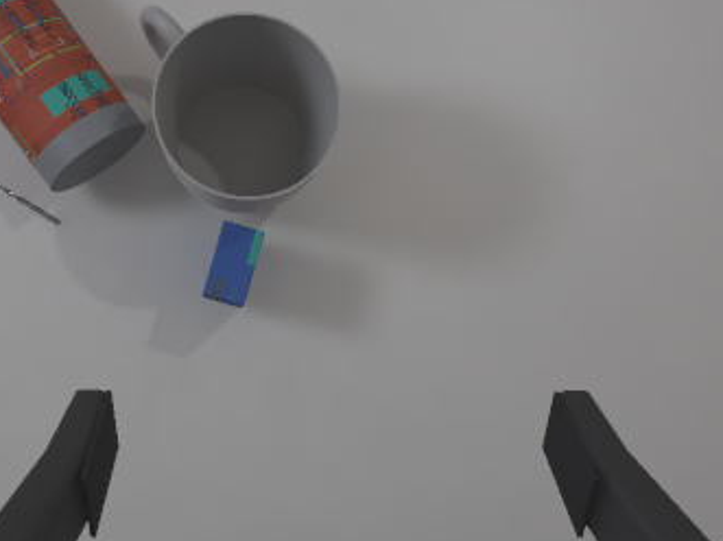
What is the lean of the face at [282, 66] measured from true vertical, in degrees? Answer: 4 deg
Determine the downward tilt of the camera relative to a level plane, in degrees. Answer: 79 deg
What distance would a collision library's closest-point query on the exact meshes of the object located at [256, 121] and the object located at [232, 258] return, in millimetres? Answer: 6 millimeters
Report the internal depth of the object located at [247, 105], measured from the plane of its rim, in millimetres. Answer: 97 millimeters
